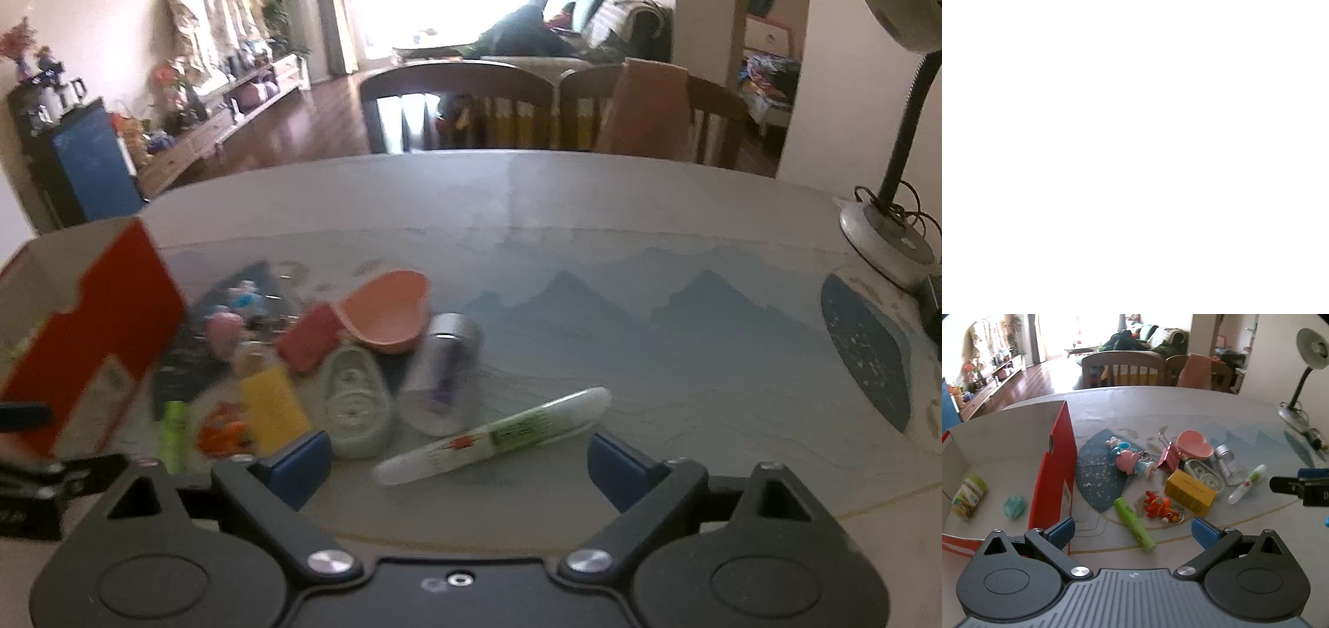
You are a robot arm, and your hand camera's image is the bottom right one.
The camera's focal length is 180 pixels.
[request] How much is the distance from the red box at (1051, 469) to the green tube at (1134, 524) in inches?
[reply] 4.6 inches
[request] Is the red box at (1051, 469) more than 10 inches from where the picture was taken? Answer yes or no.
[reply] no
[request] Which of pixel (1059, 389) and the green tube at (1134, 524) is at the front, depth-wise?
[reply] the green tube at (1134, 524)
